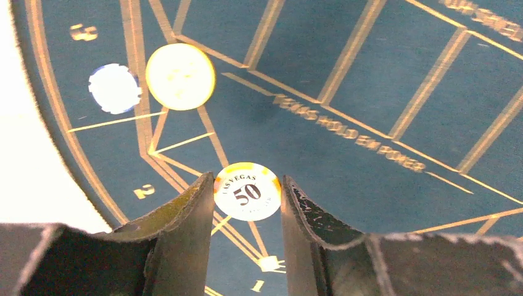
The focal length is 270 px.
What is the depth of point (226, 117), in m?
0.220
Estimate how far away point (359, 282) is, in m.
0.041
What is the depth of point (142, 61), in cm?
21.1
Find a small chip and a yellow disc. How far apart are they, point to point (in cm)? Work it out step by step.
Small chip: at (114, 87), depth: about 22.1 cm
Yellow disc: at (180, 76), depth: about 20.8 cm
Offset across the image: about 6.0 cm
Depth offset = 22.1 - 20.8 = 1.3 cm
Total distance = sqrt(offset across the image^2 + depth offset^2) = sqrt(6.0^2 + 1.3^2) = 6.1 cm
